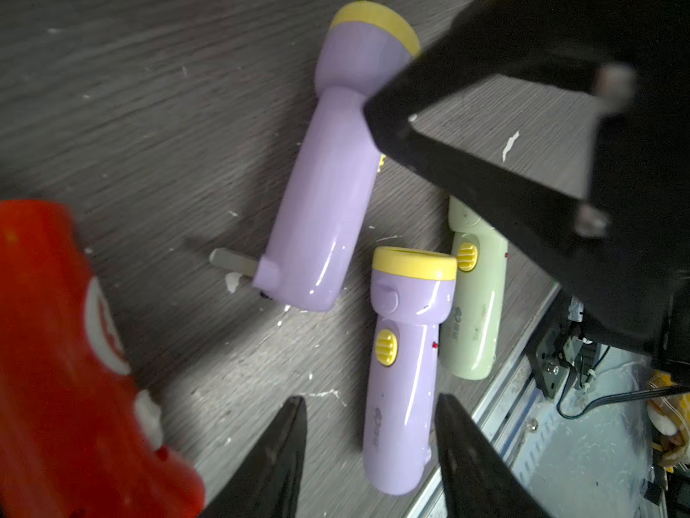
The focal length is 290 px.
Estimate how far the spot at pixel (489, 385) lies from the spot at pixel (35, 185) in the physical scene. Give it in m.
0.290 m.
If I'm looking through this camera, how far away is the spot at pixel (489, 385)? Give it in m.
0.240 m.
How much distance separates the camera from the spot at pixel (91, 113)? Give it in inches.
4.2 in.
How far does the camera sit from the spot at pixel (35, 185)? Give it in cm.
10.1 cm.
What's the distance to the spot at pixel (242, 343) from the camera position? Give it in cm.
13.6 cm.
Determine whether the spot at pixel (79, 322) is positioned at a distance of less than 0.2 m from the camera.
Yes.
